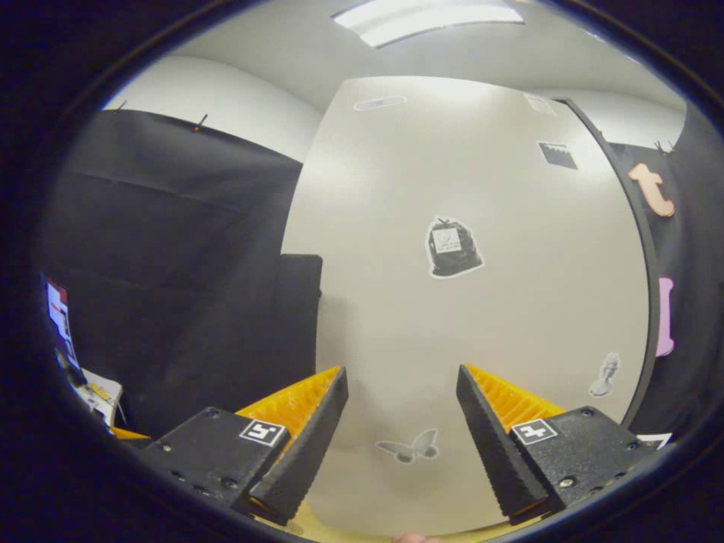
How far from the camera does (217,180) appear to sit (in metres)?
0.822

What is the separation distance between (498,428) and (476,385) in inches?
1.73

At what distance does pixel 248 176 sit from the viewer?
0.892 metres

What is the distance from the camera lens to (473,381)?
11.3cm

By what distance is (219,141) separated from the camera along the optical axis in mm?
781

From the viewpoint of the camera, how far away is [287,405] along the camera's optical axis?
0.100 meters

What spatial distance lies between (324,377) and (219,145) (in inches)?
45.55

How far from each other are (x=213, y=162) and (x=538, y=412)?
121.3cm

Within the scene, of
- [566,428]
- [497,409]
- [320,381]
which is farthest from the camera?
[320,381]

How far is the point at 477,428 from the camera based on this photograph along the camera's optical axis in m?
0.089

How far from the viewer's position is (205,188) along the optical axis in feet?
2.581

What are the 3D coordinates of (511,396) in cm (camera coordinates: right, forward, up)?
(7.3, 8.8, -7.2)

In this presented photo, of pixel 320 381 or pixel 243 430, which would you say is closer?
pixel 243 430

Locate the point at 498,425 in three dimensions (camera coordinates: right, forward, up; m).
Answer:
(0.055, 0.070, -0.075)

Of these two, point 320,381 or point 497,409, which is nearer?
point 497,409

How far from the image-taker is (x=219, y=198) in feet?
2.622
